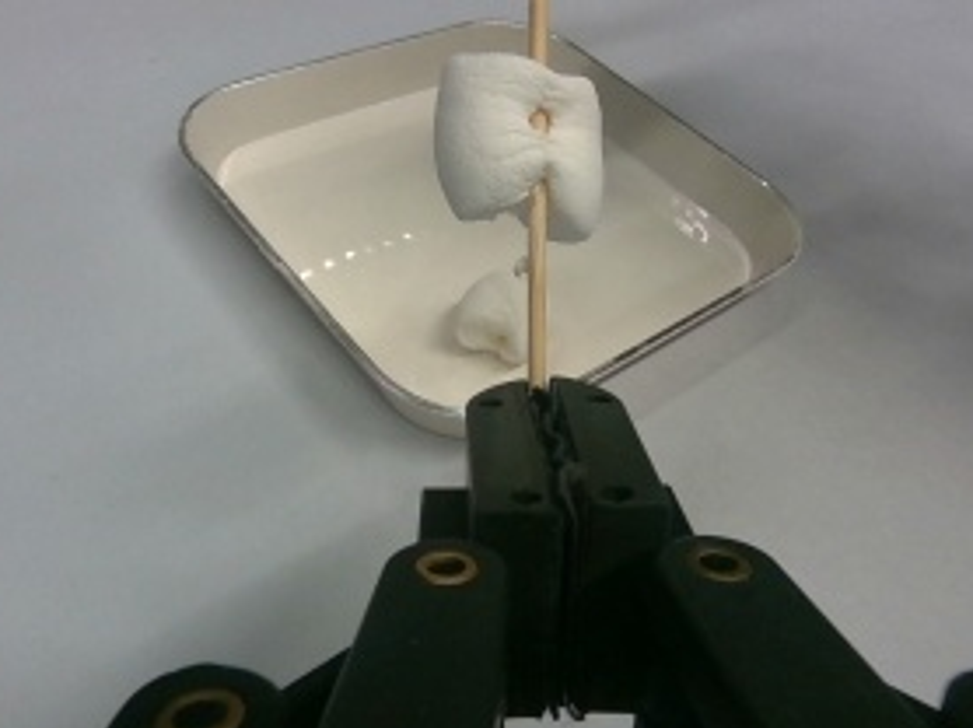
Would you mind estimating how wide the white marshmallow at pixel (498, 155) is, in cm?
Around 2.9 centimeters across.
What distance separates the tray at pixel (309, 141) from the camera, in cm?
25.3 centimeters from the camera.
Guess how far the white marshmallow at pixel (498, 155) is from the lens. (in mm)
Somewhere near 128 millimeters.
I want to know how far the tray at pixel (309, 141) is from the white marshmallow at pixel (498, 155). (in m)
0.146 meters
